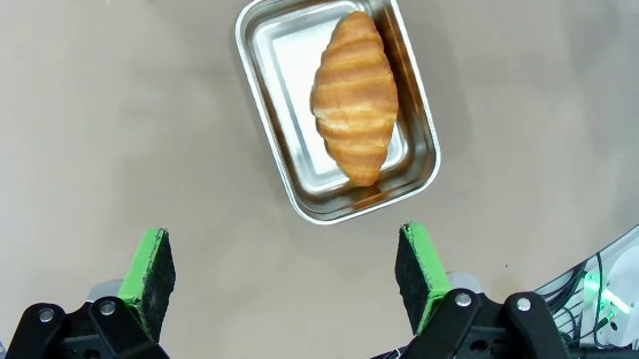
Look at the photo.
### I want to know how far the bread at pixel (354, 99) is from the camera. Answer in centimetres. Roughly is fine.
32 cm

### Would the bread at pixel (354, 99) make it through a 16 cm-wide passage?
Yes

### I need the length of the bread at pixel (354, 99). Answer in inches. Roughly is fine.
5 in

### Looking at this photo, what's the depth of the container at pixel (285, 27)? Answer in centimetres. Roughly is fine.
36 cm

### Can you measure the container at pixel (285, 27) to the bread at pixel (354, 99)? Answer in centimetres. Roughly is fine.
9 cm

